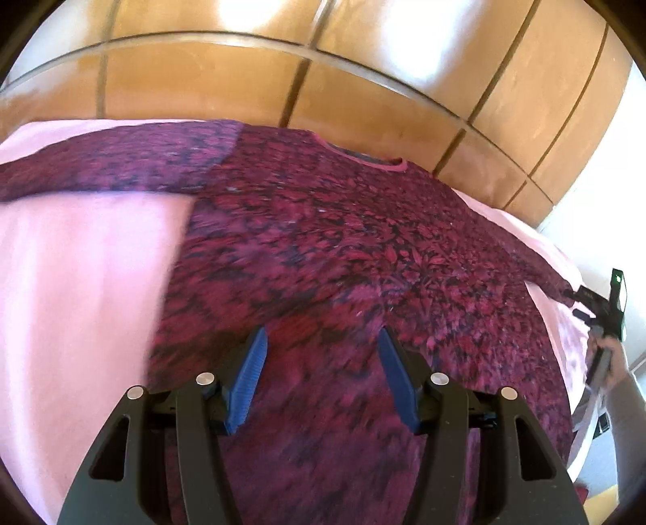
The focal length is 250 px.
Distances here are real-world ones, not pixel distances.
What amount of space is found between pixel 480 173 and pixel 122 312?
0.793 m

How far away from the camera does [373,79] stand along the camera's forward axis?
0.365 meters

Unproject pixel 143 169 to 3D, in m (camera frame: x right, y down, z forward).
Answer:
(-0.165, -0.090, 0.168)

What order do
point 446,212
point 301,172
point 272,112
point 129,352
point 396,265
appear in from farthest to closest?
point 272,112, point 446,212, point 301,172, point 396,265, point 129,352

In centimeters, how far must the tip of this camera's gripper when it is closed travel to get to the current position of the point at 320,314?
1.5

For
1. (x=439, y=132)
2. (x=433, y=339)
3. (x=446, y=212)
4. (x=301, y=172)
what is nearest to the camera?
(x=433, y=339)

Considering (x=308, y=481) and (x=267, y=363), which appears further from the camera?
(x=267, y=363)

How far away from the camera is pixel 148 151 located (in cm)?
17.5

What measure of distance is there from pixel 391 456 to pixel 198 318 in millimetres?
123

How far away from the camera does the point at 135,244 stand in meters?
0.138

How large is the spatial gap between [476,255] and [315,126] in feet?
1.206

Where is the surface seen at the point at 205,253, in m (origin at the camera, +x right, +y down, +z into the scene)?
(-0.076, -0.010, 0.144)

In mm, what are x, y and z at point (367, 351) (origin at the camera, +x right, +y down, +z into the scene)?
(23, 47, 136)

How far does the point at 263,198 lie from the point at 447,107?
19.52 inches

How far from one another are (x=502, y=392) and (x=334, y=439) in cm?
7.7

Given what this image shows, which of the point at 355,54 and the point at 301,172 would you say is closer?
the point at 301,172

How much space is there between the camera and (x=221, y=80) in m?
0.316

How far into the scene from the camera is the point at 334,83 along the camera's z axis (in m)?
0.364

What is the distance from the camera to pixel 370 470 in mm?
90

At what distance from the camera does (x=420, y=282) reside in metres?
0.185

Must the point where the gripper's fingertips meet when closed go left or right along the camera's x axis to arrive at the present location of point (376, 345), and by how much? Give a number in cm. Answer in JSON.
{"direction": "right", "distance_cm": 3.0}

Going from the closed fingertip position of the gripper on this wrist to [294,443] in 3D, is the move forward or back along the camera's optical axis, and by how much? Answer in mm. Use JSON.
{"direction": "back", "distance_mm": 38}

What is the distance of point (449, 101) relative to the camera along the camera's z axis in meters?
0.410

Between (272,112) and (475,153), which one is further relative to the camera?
(475,153)

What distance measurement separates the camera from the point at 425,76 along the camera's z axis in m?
0.362

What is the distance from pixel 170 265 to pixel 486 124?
0.701m

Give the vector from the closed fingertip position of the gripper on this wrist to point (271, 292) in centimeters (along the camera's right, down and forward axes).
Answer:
(-3.2, -2.1, 1.2)
